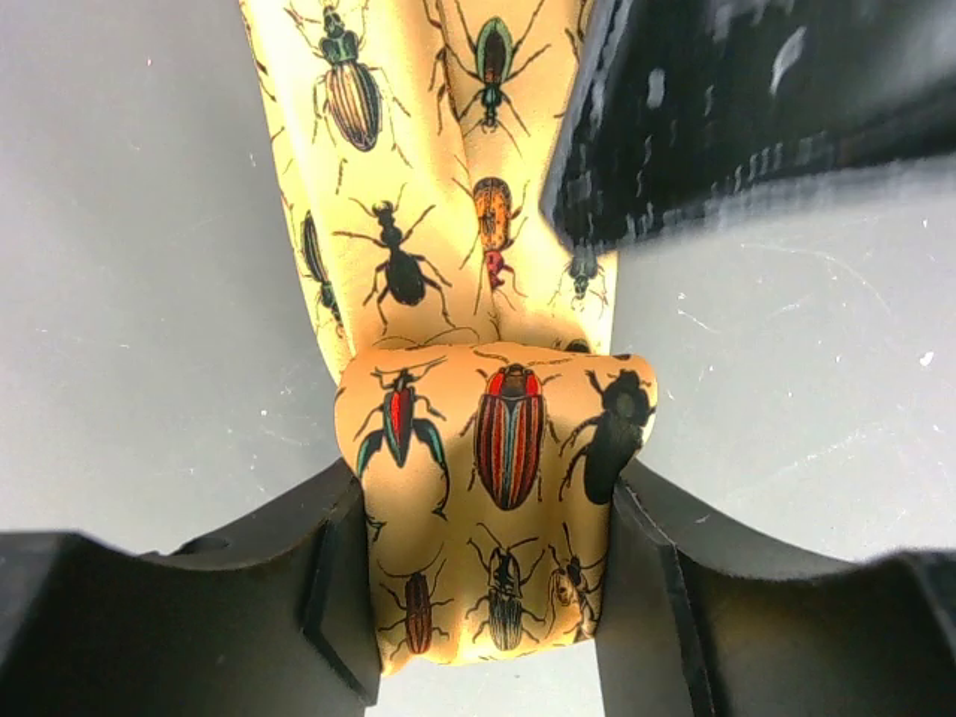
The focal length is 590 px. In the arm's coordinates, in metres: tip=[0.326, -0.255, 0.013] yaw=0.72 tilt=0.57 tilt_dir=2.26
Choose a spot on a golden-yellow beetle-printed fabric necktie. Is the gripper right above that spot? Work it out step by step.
Golden-yellow beetle-printed fabric necktie: pixel (489, 418)
Going straight down, the gripper lands at: (489, 434)
Gap right in the image: about 0.000 m
Gap up in the image: about 0.023 m
Image right, in the arm's axes = (cos(yaw), sin(yaw)) = (cos(0.72), sin(0.72)) = (0.752, 0.659)
Image up, in the arm's axes = (-sin(yaw), cos(yaw)) = (-0.659, 0.752)
Move = gap right * image right + gap up * image up = 0.000 * (0.752, 0.659) + 0.023 * (-0.659, 0.752) = (-0.015, 0.017) m
Target = tip + move = (0.326, -0.255) + (-0.015, 0.017) = (0.311, -0.238) m
Distance to move = sqrt((-0.015)^2 + 0.017^2) = 0.023 m
Lined up (within 0.02 m)? 0.023 >= 0.02, so no
